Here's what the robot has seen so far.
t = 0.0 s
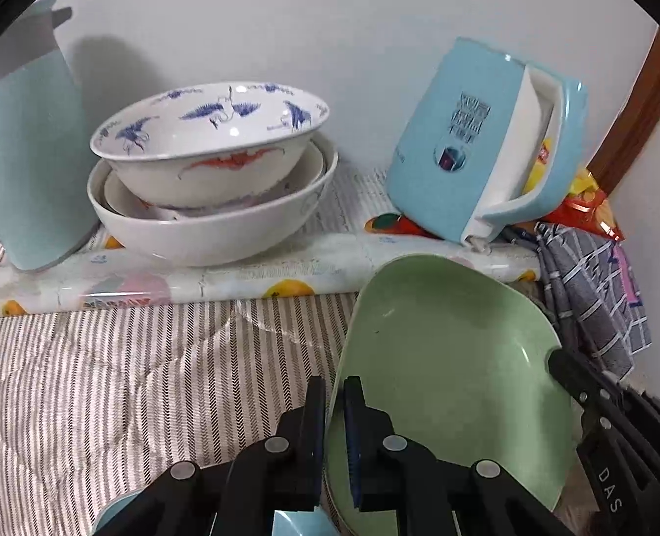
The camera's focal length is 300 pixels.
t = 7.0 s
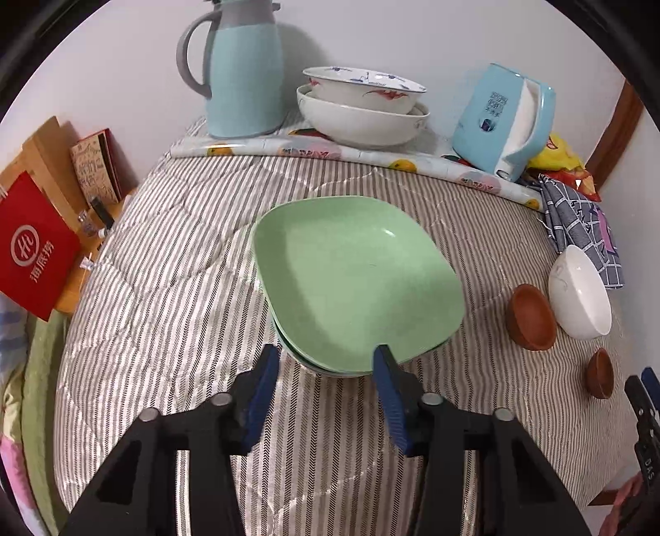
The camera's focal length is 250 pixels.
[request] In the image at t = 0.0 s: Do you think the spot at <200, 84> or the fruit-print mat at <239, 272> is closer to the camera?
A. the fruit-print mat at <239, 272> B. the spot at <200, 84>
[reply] A. the fruit-print mat at <239, 272>
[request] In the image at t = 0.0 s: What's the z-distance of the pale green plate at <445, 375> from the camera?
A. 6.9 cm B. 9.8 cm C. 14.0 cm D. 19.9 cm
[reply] C. 14.0 cm
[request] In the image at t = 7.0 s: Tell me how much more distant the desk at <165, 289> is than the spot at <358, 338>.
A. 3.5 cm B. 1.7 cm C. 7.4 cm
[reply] A. 3.5 cm
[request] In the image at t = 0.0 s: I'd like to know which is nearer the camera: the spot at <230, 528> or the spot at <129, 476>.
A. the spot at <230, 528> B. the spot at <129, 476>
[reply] A. the spot at <230, 528>
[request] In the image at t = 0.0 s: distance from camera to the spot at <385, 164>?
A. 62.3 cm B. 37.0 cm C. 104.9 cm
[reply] B. 37.0 cm
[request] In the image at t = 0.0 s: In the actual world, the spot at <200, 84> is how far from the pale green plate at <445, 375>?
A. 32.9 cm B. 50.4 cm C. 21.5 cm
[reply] A. 32.9 cm
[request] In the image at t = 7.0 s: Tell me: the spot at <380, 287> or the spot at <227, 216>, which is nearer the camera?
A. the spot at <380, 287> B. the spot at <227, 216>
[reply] A. the spot at <380, 287>
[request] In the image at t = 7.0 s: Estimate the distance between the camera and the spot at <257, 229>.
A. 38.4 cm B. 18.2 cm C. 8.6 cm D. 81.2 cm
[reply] B. 18.2 cm
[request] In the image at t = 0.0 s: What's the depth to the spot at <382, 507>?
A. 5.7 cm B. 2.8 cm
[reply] A. 5.7 cm
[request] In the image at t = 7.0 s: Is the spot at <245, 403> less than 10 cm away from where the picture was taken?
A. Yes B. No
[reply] A. Yes
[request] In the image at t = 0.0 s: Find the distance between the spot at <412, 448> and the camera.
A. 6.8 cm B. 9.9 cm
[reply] A. 6.8 cm
